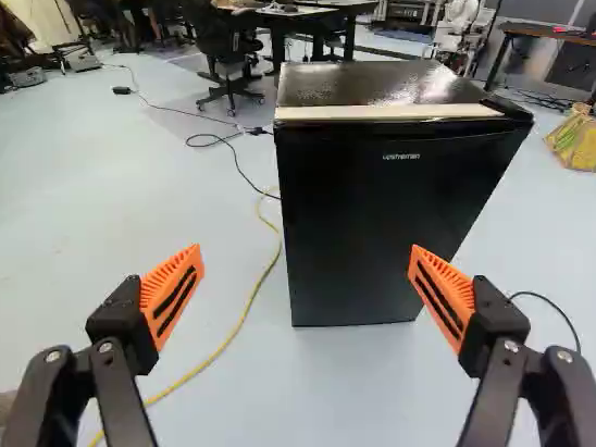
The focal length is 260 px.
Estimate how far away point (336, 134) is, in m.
0.454
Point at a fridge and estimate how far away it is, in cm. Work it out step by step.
Location: (383, 224)
Opposite edges: (281, 195), (493, 189)
Span in pixels = √((493 - 281)² + (195 - 189)²) = 212 px
Physical span ≈ 44.3 cm
Depth = focal length · physical span / span in pixels = 260 · 44.3 / 212 = 54.3 cm
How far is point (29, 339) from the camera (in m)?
0.891
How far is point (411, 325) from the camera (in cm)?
93.3
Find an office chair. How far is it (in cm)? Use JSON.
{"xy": [220, 23], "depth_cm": 177.7}
